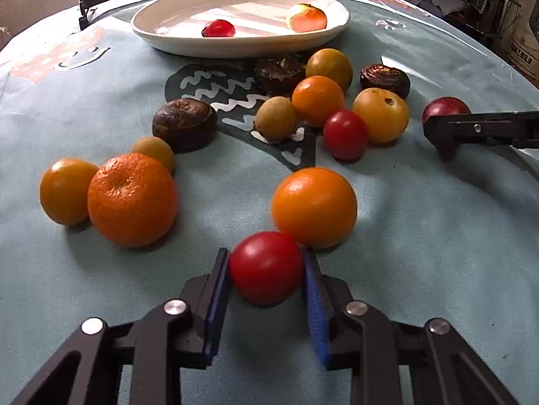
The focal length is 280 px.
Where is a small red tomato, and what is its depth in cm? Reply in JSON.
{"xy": [266, 266], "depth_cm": 10.2}
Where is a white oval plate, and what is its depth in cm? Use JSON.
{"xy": [174, 16], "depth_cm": 31.4}
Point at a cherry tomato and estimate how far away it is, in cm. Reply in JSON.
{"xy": [218, 28], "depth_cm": 23.3}
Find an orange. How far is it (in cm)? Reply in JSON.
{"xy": [313, 206], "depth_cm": 11.2}
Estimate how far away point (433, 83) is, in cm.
23.4
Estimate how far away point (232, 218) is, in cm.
14.4
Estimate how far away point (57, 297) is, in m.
0.107
